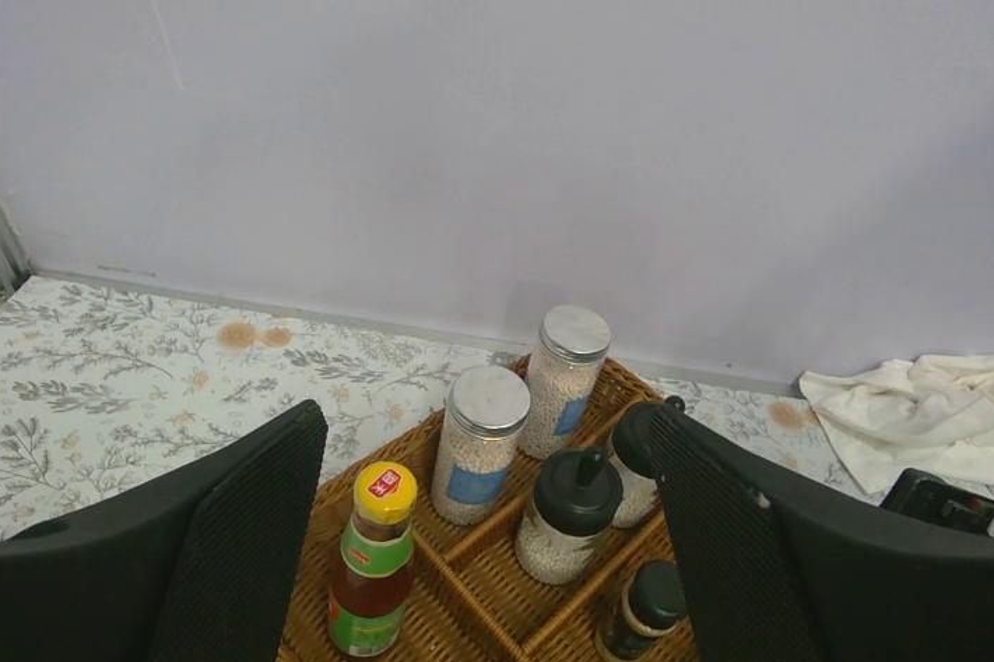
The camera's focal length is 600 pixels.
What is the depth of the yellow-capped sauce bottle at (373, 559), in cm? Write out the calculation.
Real span ≈ 4.4 cm
Edge pixels: (340, 552), (414, 568)
Span in the image = √((414 − 340)² + (568 − 552)²) = 76 px
Depth = focal length × real span / span in the image = 600 × 4.4 / 76 = 34.7 cm
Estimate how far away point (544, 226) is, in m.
0.60
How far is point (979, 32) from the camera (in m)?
0.45
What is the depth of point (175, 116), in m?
0.54
